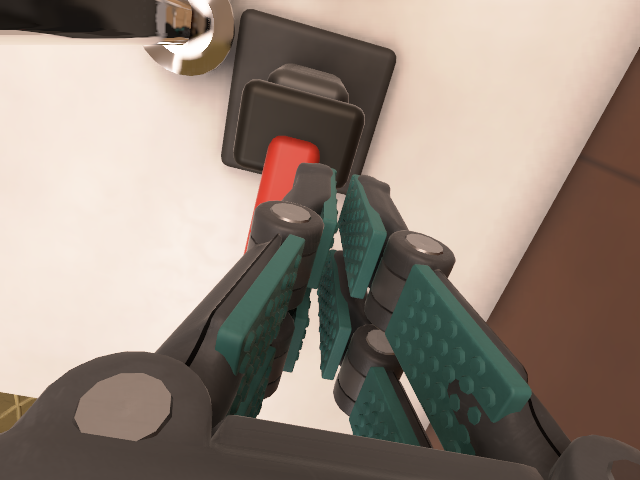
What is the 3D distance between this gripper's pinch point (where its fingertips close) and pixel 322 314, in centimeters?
2.0

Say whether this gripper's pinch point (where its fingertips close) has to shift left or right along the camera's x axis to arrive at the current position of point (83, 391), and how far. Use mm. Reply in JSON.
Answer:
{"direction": "left", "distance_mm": 25}

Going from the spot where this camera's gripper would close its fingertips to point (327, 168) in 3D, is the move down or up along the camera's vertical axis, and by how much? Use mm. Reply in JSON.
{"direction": "up", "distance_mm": 29}

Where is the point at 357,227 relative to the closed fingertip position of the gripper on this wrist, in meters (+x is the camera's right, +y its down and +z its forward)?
(0.008, -0.009, -0.021)

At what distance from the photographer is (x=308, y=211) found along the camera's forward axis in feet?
0.296

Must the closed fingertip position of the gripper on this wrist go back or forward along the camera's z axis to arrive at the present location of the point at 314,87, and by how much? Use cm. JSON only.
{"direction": "forward", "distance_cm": 9.0}

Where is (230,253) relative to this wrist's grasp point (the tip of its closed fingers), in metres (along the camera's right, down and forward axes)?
(-0.090, 0.008, 0.252)

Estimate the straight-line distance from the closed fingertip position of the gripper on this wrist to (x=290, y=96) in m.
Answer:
0.115

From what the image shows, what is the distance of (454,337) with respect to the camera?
0.067 metres

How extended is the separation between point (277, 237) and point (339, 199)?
0.282m

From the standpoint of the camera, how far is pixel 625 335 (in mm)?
258

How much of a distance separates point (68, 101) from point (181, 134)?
92 mm

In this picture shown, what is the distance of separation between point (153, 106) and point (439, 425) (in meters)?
0.329

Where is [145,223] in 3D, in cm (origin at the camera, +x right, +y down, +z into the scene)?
(-16.4, -1.6, 36.6)

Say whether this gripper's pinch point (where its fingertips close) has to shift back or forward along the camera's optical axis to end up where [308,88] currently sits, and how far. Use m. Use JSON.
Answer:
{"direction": "forward", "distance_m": 0.090}

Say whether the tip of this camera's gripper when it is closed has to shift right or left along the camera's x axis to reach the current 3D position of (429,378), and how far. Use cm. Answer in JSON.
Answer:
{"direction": "right", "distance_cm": 1.8}

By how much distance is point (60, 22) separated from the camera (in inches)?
5.22

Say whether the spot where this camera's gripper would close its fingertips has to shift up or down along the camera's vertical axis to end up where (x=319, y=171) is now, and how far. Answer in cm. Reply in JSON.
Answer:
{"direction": "up", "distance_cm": 2.7}

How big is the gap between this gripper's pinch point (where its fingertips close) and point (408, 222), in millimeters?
252

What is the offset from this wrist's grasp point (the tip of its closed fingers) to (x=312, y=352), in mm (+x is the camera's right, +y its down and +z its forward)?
(-11, 121, 309)
